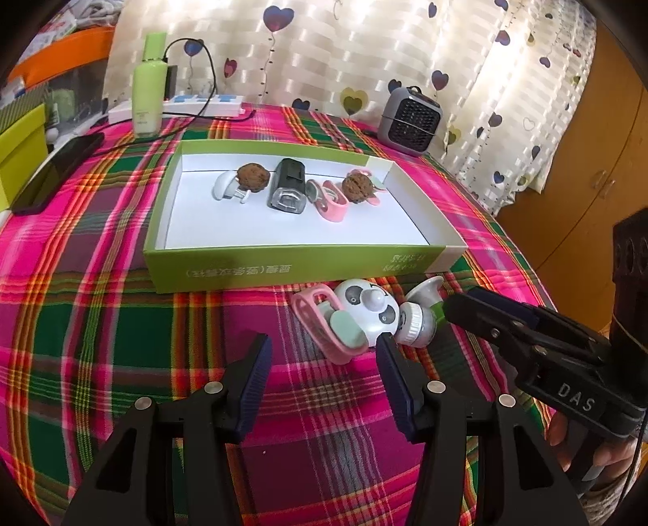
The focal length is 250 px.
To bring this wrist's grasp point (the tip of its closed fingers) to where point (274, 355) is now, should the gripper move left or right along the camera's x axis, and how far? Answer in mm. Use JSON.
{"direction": "left", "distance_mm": 26}

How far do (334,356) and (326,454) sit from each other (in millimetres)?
55

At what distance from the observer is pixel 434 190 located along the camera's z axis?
35.9 centimetres

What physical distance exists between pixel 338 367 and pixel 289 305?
0.047 m

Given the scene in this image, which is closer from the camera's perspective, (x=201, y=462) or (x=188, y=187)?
(x=201, y=462)

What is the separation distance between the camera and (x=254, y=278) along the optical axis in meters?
0.141

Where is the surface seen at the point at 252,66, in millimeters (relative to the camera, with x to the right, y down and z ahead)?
(-150, -444, 374)

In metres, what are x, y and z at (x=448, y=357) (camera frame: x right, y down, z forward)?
(0.092, 0.060, 0.159)

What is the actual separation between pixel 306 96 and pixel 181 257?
1.750ft

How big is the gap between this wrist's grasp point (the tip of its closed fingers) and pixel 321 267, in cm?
4.5

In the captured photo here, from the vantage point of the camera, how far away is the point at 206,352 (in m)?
0.116

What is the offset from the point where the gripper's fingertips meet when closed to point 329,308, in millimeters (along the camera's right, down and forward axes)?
(3, -17, 3)

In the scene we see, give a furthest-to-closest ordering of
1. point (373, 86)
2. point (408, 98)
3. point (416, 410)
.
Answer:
point (373, 86) > point (408, 98) > point (416, 410)

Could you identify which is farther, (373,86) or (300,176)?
(373,86)

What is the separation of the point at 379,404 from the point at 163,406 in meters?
0.110

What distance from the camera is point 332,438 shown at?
0.107 m

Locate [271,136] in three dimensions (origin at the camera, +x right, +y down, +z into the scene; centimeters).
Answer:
(-7.3, -19.5, 30.8)

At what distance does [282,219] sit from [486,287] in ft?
0.722

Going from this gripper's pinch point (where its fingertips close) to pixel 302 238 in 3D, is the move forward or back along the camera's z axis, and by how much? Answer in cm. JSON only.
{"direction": "forward", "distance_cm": 6.0}

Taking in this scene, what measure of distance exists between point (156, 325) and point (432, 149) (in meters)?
0.759

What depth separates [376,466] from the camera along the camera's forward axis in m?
0.101

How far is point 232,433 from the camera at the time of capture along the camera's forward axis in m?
0.061

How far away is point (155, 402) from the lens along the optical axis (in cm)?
6.2

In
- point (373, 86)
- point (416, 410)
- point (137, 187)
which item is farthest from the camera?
point (373, 86)

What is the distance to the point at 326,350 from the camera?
0.440ft

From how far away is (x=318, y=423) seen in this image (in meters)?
0.110
